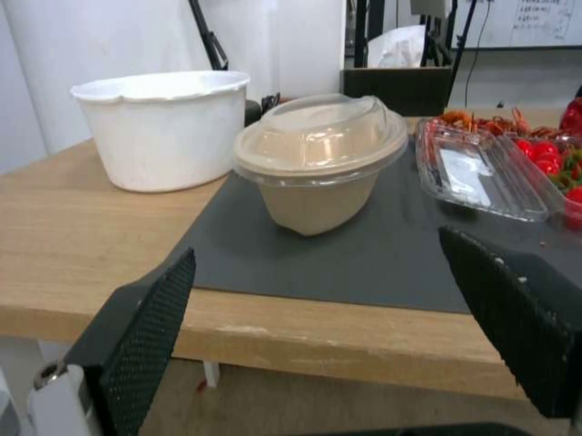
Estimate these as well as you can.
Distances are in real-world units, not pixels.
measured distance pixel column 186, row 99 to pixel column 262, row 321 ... 217 millimeters
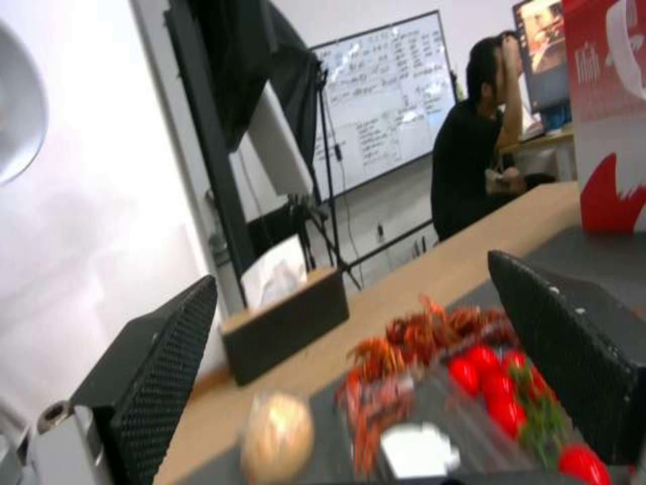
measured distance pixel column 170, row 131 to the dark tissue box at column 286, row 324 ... 362 millimeters
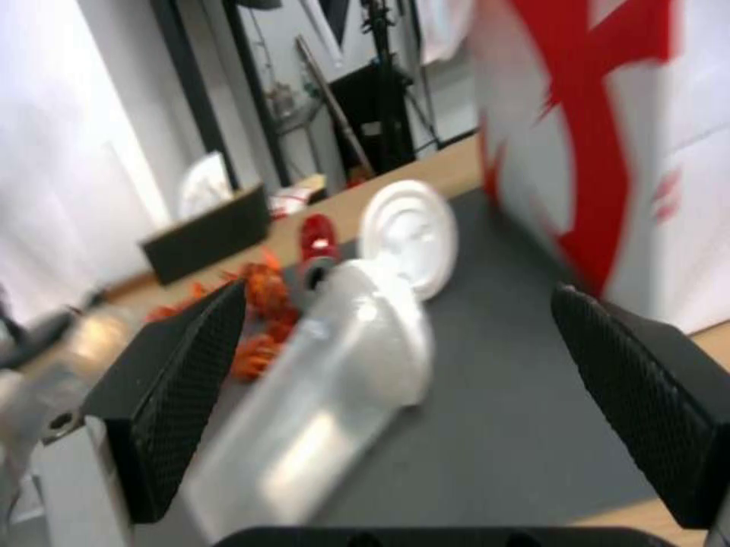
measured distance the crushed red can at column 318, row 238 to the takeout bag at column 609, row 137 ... 334 millimeters
